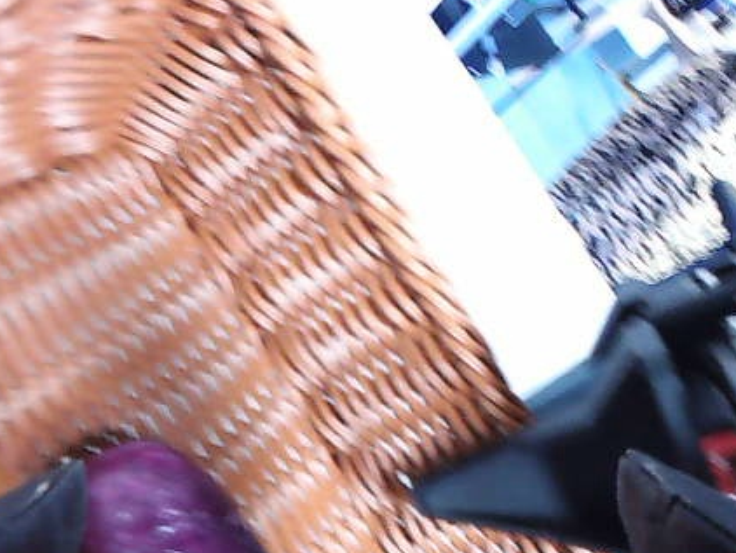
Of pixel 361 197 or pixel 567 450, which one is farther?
pixel 361 197

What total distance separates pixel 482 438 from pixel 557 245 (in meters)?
0.487

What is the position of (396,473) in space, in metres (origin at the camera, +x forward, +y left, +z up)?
(0.261, -0.010, -0.066)

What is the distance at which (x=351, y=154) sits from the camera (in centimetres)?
23.9

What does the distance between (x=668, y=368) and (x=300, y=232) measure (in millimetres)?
118

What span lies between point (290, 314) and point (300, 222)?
1.23 inches

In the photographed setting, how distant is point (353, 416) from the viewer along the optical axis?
263mm

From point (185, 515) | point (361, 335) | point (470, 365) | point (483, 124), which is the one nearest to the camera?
point (185, 515)

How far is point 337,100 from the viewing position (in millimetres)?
240

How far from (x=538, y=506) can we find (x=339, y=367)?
82 millimetres

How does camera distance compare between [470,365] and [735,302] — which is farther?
[470,365]

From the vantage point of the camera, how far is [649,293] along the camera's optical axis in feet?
0.738

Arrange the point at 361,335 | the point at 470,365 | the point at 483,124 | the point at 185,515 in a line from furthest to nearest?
the point at 483,124
the point at 361,335
the point at 470,365
the point at 185,515

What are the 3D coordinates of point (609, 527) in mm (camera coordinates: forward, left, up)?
(197, -61, -63)

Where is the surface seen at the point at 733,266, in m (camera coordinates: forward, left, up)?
(0.213, -0.097, 0.003)

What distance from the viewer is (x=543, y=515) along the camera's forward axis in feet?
0.679

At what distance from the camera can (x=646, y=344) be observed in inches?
8.04

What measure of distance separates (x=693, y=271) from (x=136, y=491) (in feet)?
0.537

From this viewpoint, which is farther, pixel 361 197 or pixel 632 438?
pixel 361 197

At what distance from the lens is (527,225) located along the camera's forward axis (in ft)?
2.226

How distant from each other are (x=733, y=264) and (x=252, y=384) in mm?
149

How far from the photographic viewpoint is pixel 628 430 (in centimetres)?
19.9

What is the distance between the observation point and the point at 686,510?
0.095 meters
